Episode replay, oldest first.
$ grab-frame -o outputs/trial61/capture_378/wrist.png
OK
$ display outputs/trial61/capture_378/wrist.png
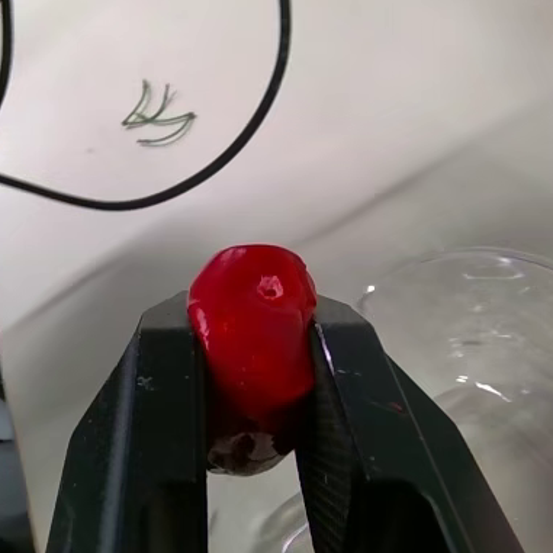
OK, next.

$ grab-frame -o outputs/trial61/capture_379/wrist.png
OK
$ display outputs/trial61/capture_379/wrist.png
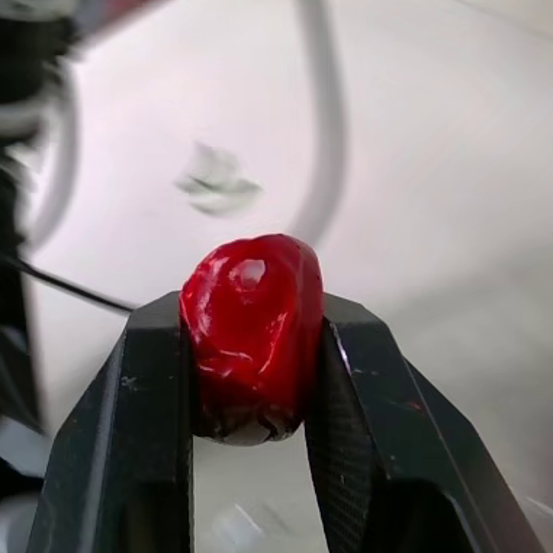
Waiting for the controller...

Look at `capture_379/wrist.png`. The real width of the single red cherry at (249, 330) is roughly 1.7 centimetres.
